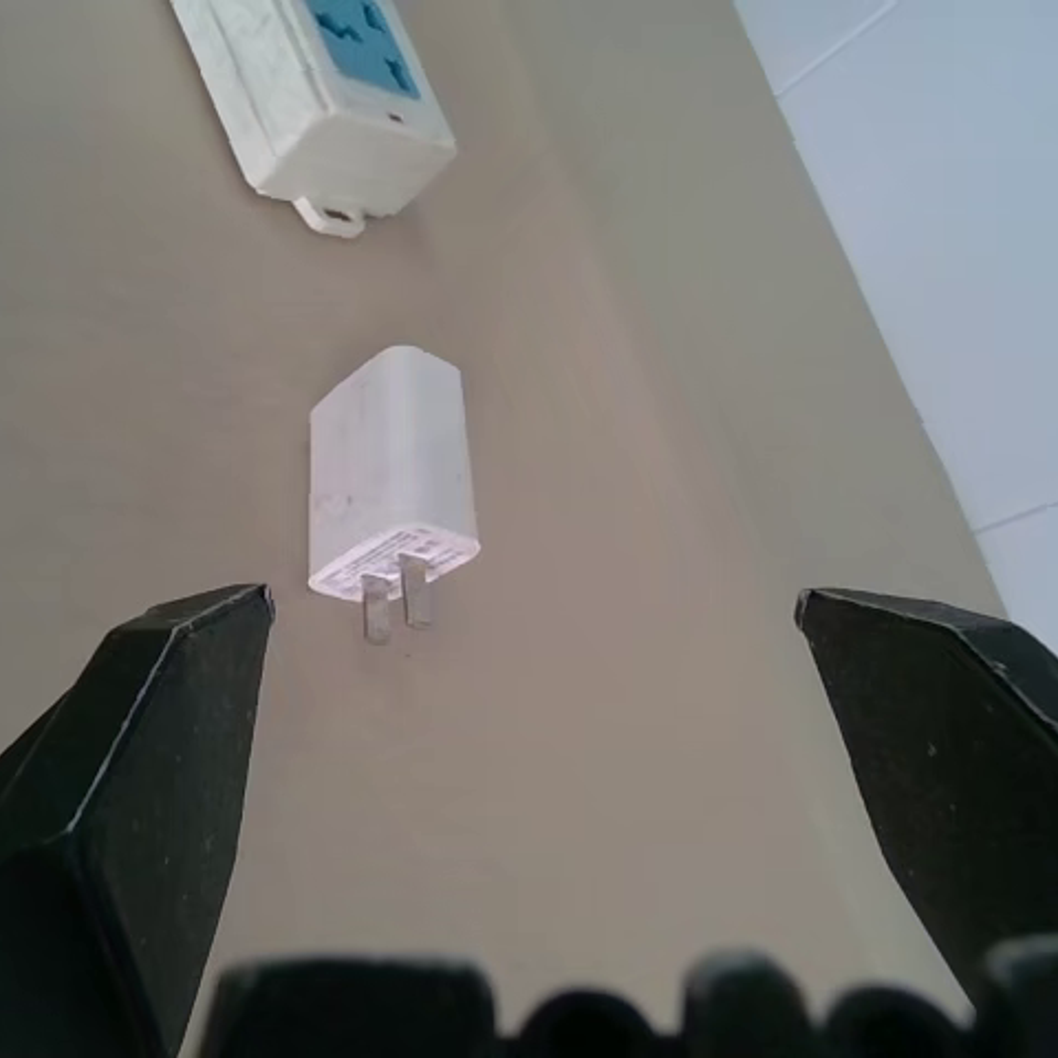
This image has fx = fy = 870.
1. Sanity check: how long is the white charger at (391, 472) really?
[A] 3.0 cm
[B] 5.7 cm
B
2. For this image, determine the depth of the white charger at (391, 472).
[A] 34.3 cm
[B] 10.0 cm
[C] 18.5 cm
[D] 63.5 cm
C
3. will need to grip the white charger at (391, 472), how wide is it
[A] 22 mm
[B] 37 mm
B
